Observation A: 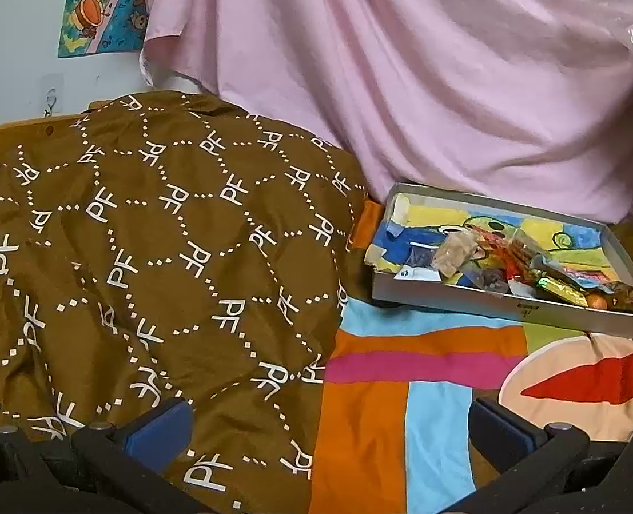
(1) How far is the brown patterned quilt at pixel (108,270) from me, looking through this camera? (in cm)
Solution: 34.8 centimeters
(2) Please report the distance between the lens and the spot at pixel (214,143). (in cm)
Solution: 48.5 centimeters
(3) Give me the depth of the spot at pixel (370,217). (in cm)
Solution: 57.7 centimeters
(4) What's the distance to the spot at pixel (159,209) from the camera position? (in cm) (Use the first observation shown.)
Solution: 40.3 centimeters
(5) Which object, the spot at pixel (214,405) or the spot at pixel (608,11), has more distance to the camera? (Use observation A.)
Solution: the spot at pixel (608,11)
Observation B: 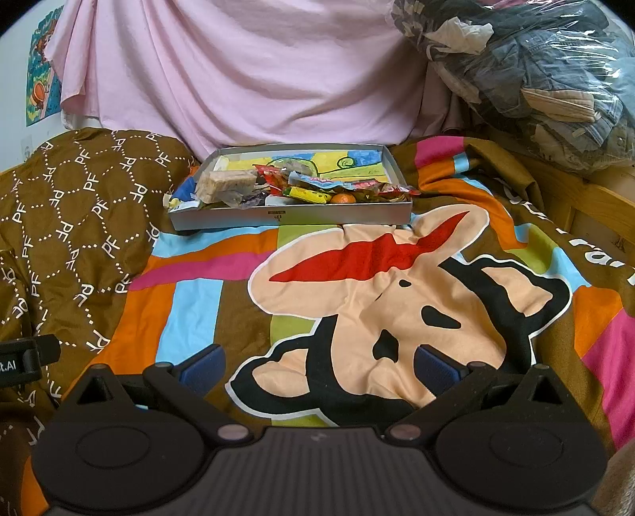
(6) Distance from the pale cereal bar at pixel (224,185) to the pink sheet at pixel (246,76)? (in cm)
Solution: 31.9 centimeters
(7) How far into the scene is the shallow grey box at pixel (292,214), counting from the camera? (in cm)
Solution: 38.7 centimeters
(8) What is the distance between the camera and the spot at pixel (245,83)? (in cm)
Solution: 51.1 centimeters
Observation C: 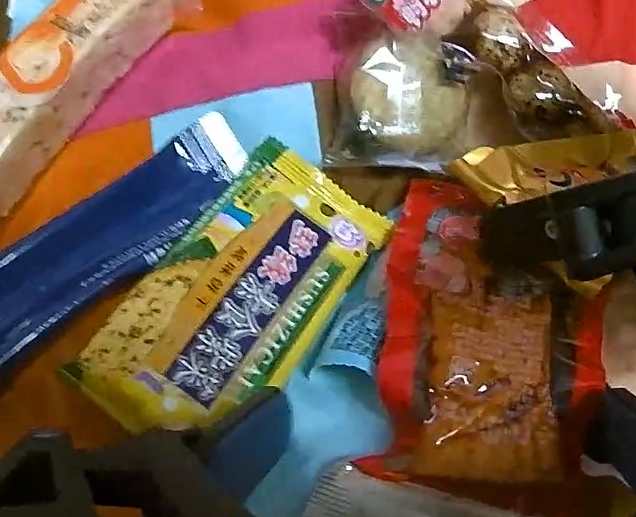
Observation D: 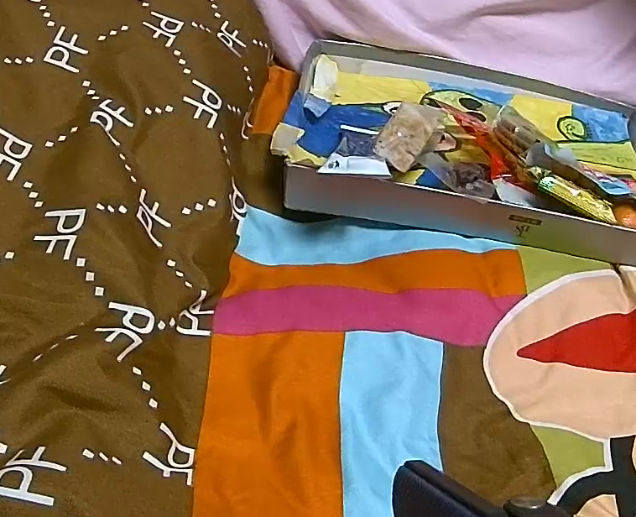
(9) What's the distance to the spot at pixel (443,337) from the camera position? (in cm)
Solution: 36.8 centimeters
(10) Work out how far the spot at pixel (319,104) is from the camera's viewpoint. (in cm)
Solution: 52.5 centimeters
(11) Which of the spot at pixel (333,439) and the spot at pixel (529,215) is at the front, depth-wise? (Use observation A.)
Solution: the spot at pixel (333,439)
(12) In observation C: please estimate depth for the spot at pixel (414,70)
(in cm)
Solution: 21.3 centimeters
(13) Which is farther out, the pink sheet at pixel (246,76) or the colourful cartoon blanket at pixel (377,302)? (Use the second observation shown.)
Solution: the pink sheet
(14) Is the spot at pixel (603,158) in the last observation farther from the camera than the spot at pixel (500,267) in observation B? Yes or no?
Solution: yes
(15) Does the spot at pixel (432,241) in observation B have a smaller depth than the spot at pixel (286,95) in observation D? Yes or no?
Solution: yes
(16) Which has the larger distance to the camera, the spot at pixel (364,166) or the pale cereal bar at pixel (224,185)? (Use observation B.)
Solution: the spot at pixel (364,166)
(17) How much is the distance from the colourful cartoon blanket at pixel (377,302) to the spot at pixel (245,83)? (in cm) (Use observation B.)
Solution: 52.3 centimeters
